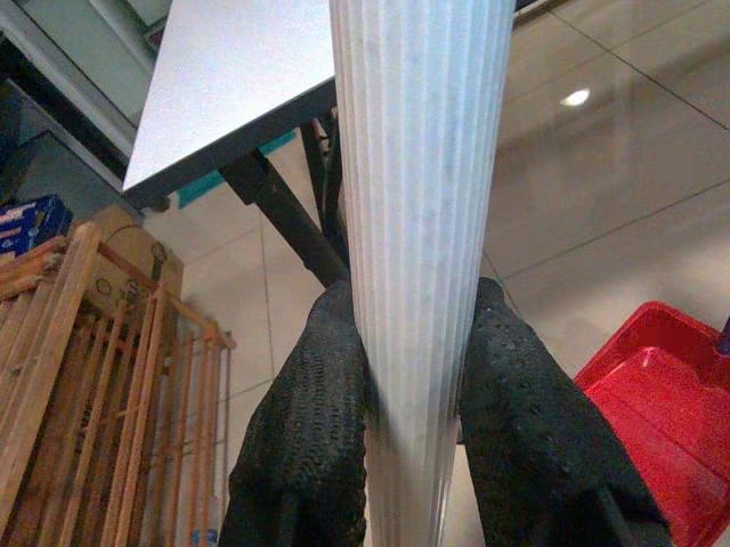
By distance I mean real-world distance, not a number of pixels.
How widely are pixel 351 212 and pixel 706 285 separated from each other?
0.950 meters

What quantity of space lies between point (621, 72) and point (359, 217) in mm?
1326

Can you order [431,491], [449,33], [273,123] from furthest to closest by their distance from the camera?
[273,123]
[431,491]
[449,33]

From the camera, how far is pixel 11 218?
1.043m

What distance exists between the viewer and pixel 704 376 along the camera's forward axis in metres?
0.699

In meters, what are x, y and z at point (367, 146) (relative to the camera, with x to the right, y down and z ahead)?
(0.000, -0.017, 0.061)

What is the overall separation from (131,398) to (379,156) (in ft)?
3.034

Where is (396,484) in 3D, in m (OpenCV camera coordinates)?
(0.007, 0.045, 0.096)

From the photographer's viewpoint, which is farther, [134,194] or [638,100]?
[638,100]

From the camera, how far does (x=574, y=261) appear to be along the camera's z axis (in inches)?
36.81

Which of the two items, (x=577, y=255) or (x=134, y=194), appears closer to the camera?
(x=134, y=194)

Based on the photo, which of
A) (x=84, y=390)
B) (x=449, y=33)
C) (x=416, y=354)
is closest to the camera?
(x=449, y=33)

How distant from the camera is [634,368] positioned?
77.0cm

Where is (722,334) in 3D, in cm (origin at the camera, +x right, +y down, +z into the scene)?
(48.6, 8.6, 61.1)

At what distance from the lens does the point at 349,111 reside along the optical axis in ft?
0.205

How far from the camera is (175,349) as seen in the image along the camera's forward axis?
1205 mm

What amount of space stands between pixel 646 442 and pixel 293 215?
2.205 ft

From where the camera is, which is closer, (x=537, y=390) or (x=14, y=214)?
(x=537, y=390)

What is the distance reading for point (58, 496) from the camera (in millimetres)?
784

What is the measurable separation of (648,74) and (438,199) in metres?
1.304

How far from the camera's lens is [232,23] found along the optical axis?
0.410 m

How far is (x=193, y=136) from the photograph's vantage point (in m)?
0.306

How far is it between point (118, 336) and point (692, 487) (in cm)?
110.4
